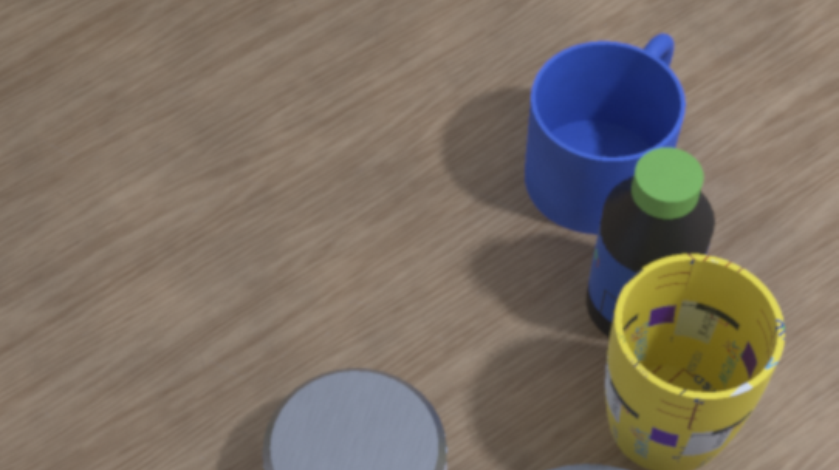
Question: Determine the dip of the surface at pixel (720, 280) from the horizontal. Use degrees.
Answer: 89

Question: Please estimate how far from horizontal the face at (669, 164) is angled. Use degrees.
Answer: 0

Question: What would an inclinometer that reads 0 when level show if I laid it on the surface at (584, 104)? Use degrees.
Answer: 89

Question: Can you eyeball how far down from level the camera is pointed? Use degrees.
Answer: 56

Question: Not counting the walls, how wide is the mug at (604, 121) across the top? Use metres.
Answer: 0.072

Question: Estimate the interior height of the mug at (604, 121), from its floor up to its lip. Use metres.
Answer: 0.061

